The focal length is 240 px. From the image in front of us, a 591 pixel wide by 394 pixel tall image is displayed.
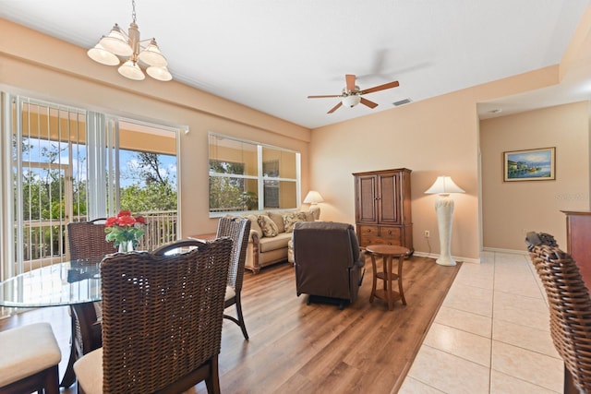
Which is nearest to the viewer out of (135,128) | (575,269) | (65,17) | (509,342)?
(575,269)

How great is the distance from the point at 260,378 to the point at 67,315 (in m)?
2.38

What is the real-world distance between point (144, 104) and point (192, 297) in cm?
343

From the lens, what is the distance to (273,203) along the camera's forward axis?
5.70 metres

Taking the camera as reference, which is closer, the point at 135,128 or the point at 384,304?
the point at 384,304

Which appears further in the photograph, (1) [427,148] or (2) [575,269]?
(1) [427,148]

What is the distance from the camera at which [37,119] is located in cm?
270

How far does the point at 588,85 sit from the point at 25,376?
20.4 feet

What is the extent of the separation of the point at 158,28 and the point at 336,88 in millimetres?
2617

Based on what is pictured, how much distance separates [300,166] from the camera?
6.33 m

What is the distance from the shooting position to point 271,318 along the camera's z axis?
94.0 inches

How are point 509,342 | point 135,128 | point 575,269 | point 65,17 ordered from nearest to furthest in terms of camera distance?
point 575,269 → point 509,342 → point 65,17 → point 135,128

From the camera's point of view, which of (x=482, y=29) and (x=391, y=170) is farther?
(x=391, y=170)

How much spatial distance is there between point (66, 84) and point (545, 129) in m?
7.23

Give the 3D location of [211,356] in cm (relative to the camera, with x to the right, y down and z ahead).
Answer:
(-40, 76, 115)

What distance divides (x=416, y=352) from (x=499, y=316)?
1160mm

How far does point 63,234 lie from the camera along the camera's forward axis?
2854 millimetres

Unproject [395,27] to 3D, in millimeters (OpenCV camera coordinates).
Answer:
(1078, -1828, 2590)

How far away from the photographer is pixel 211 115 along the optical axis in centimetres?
429

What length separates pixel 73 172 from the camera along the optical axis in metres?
2.91

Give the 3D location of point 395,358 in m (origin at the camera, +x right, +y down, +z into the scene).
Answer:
(0.74, 1.20, 1.79)

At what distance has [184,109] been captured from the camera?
388 centimetres

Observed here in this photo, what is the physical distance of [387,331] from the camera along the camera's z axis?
2.13 m
